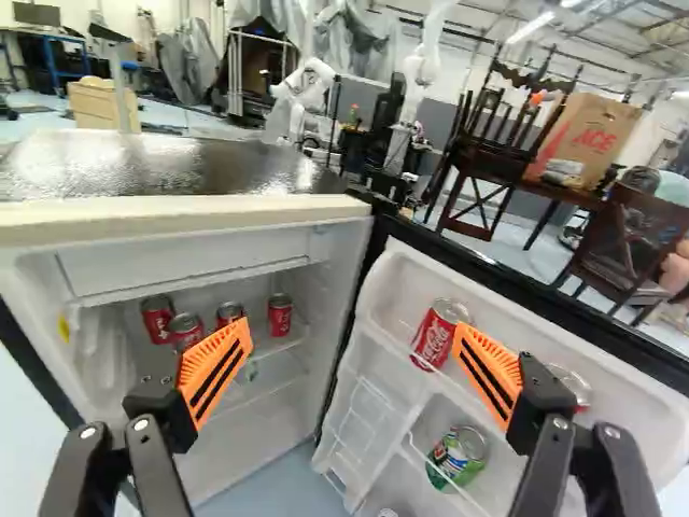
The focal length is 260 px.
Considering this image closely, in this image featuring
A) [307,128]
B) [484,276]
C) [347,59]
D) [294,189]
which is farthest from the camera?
[347,59]

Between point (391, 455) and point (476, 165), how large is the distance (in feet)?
6.227

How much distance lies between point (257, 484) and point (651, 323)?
292.0cm

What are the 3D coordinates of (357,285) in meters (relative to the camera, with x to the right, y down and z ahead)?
(0.005, 0.033, 0.511)

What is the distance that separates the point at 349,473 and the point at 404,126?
6.259 feet

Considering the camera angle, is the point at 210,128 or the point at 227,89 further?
the point at 227,89

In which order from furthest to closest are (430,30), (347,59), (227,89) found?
(227,89)
(347,59)
(430,30)

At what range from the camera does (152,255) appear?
34.2cm

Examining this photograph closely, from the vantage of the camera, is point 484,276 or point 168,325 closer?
point 484,276

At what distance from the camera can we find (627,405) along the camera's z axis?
0.865 ft

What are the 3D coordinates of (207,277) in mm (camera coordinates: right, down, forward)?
(-240, 13, 414)

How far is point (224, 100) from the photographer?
5.421 metres

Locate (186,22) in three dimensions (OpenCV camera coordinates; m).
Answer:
(-3.879, -5.681, 5.670)

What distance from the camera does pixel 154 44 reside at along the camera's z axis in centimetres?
539.1

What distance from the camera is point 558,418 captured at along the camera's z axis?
0.348 ft

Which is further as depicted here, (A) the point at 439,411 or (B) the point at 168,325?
(B) the point at 168,325

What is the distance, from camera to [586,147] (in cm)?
188.1

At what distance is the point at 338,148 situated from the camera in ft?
8.097

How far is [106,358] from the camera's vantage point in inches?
16.79

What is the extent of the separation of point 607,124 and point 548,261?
1310 millimetres

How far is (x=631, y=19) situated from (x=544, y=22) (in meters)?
1.440

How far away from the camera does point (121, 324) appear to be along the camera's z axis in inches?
21.90

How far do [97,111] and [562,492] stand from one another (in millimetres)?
3838
